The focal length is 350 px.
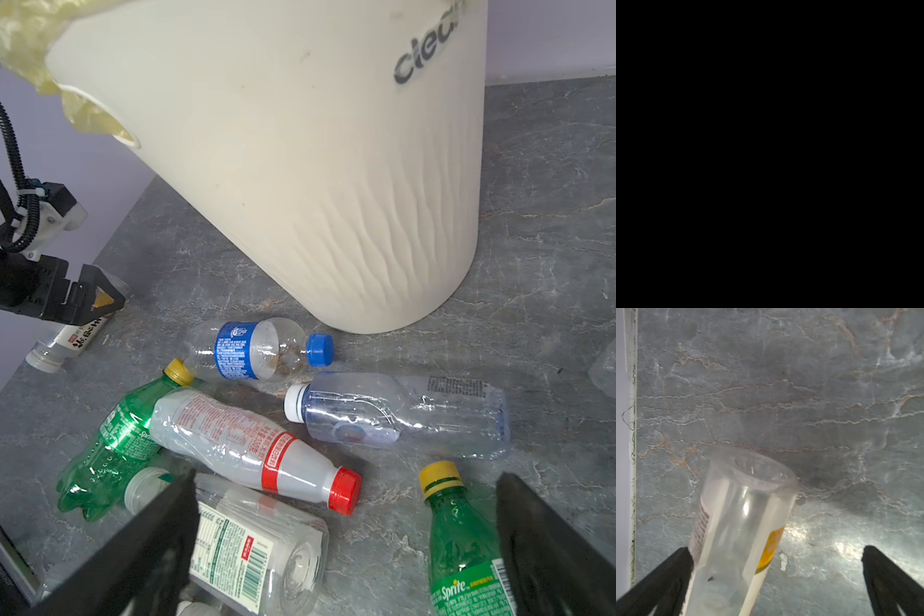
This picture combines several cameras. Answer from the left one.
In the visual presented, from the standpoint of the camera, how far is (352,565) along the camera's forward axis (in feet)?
0.90

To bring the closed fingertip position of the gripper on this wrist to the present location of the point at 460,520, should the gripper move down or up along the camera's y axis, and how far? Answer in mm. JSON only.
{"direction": "down", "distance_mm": 85}

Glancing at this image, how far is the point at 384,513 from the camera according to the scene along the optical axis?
0.28 meters

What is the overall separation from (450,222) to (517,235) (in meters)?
0.13

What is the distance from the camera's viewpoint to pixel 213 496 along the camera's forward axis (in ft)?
0.94

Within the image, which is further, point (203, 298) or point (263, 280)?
point (203, 298)

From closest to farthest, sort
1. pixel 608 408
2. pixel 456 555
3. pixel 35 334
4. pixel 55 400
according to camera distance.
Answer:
1. pixel 456 555
2. pixel 608 408
3. pixel 55 400
4. pixel 35 334

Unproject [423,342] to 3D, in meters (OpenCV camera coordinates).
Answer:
(0.113, 0.031, 0.326)

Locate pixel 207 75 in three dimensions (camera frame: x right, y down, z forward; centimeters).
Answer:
(-3.7, -8.2, 13.2)

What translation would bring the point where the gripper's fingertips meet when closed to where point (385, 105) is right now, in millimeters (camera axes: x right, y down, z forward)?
(26, -135, 58)

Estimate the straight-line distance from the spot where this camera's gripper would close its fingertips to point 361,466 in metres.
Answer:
0.23

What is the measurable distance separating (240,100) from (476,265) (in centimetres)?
28.0

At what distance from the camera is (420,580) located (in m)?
0.25

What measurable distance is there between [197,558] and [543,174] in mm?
457

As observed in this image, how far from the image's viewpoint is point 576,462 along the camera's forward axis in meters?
0.23

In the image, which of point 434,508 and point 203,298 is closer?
point 434,508

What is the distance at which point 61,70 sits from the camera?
152 millimetres

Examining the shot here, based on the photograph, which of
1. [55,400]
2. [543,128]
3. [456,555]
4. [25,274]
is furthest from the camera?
[55,400]

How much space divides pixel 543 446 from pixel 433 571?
120 mm

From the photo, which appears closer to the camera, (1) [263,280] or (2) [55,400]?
(1) [263,280]

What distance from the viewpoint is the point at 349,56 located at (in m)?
0.13

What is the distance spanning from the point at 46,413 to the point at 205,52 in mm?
568

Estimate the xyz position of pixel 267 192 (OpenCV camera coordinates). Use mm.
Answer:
(-20, -57, 184)

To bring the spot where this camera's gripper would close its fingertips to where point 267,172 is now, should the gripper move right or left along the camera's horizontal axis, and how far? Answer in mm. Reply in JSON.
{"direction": "left", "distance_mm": 29}

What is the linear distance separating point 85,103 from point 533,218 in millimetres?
367

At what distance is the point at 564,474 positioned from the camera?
0.23m

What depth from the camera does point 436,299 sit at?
0.32 m
